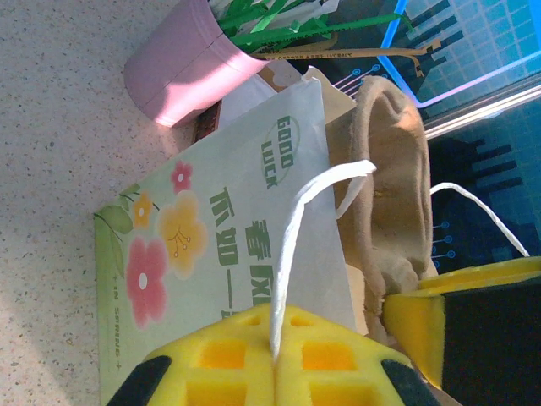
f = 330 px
**Measured from the camera, is pixel (483, 370) farther than pixel (31, 114)? (yes/no)**
No.

**Between pixel (410, 294) and pixel (128, 211), what's closest to the camera?**
Pixel (410, 294).

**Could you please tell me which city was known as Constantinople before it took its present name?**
Istanbul, in modern Turkey, was formerly known as Constantinople.

**Tell me how far it is between pixel (128, 211) and the paper bag located at (245, 220). I need it in centimetres.**
About 14.5 cm.

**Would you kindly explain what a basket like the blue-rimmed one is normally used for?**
It is normally used for holding and organising small items.

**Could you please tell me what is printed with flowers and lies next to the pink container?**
A pale paper bag printed with flowers lies next to the pink container.

**From where this photo was taken, how far away is the paper bag located at (245, 220)? I need it in centimetres.**
About 16.8 cm.

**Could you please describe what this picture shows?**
A yellow and black gripper is near a flower-printed paper bag with a white handle, with a brown fabric item, a pink container holding green strips and a blue-rimmed basket nearby on a speckled surface.

